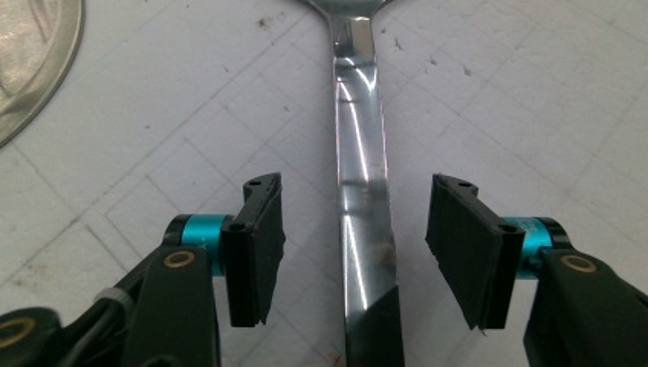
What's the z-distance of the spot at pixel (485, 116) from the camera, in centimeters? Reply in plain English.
Looks like 12.9 cm.

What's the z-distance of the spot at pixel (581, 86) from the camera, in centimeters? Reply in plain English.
Looks like 13.3 cm.

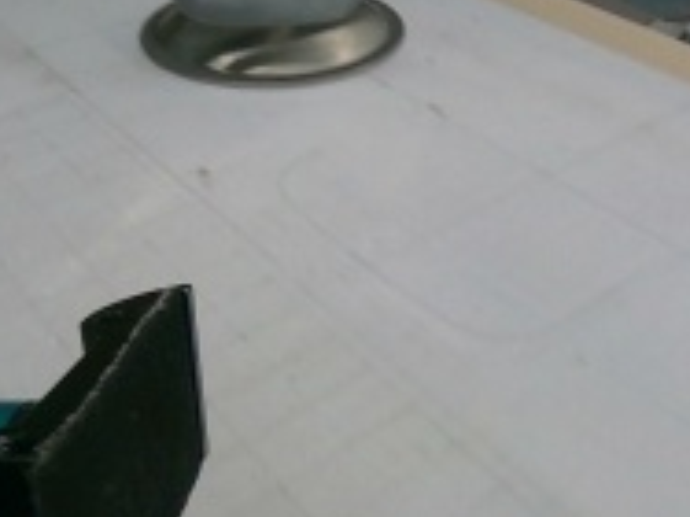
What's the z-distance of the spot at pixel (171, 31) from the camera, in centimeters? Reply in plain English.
Looks like 46.3 cm.

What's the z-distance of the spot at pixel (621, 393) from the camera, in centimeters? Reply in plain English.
Looks like 24.5 cm.

